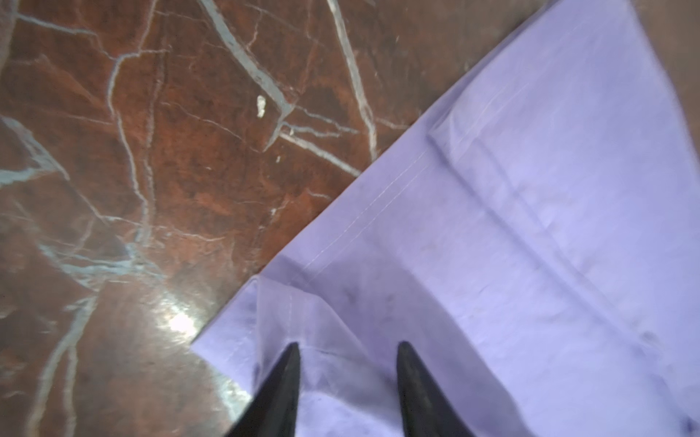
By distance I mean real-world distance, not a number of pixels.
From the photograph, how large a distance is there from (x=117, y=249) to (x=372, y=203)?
11.7cm

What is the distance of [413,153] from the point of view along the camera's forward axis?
12.6cm

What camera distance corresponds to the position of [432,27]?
124mm

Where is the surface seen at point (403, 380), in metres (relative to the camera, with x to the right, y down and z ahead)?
(0.018, 0.052, 0.084)

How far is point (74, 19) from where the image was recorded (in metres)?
0.099

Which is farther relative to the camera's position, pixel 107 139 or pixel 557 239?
pixel 557 239

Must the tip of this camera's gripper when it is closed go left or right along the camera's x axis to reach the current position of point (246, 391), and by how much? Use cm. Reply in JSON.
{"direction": "left", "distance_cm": 5.1}

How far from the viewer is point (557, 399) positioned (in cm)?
15.3

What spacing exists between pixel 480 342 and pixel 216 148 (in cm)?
17.0

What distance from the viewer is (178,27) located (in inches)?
4.16

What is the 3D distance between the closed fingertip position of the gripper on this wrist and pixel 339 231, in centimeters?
5.3

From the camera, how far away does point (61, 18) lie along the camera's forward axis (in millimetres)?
99

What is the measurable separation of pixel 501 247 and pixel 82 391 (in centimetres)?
21.6

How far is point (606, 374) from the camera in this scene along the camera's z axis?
6.19 inches

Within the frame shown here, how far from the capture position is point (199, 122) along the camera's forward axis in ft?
0.361

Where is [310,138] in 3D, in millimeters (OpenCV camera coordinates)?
(-19, -36, 118)

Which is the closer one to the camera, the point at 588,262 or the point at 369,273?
the point at 369,273

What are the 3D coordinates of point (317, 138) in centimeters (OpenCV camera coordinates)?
(-1.5, -3.6, 11.9)

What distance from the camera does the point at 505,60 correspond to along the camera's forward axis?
12.4cm

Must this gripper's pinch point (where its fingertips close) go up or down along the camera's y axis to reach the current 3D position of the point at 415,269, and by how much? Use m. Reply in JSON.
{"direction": "up", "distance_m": 0.025}

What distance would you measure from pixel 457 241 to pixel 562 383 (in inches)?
4.44

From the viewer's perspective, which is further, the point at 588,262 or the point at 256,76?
the point at 588,262

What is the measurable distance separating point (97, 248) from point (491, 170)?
7.55 inches

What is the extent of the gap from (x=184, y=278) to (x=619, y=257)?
0.799ft

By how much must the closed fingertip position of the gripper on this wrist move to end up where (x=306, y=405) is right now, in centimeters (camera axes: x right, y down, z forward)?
(-2.1, 3.6, 2.8)
